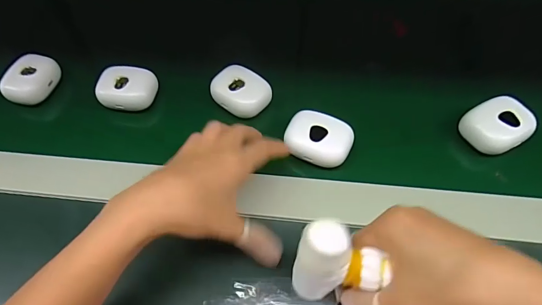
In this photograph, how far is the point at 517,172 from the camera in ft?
2.10

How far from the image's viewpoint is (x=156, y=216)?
8.09 inches

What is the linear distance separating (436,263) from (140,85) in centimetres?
30.6

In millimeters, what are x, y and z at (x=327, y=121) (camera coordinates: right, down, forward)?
(50, -28, 332)

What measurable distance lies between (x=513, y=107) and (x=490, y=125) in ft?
0.09

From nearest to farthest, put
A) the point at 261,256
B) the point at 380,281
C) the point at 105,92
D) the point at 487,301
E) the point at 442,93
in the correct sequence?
the point at 487,301
the point at 380,281
the point at 261,256
the point at 105,92
the point at 442,93

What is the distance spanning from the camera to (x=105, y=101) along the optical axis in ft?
1.19

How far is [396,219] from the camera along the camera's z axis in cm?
20.6

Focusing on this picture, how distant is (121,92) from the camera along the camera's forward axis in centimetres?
36.0

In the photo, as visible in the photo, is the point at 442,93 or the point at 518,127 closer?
the point at 518,127

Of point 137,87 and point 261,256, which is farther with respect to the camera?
point 137,87

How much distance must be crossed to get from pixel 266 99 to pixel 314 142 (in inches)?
2.98

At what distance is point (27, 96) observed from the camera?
0.37 meters

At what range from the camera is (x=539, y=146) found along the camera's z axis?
0.63 meters

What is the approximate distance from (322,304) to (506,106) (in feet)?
0.79

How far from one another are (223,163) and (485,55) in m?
0.58

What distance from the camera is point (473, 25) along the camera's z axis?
62.2 centimetres

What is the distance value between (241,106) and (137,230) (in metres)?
0.18

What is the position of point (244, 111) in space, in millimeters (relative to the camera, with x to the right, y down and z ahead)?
(-26, -40, 357)

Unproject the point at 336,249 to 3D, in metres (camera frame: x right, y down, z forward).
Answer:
(0.035, 0.053, 0.198)

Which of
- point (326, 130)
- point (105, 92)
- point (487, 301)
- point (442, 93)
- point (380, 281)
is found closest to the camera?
point (487, 301)

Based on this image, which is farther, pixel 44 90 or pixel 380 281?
pixel 44 90

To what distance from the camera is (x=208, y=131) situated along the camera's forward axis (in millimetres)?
288
